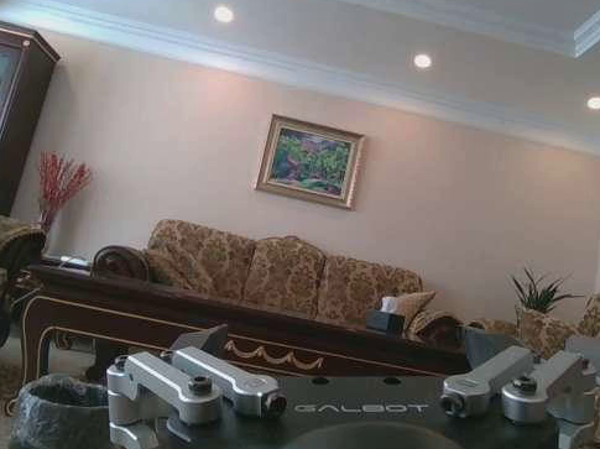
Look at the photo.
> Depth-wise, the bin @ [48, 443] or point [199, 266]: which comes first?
The bin @ [48, 443]
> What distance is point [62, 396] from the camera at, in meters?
1.216 m
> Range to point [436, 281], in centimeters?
394.4 cm
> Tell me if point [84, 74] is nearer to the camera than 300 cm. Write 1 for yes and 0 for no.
0
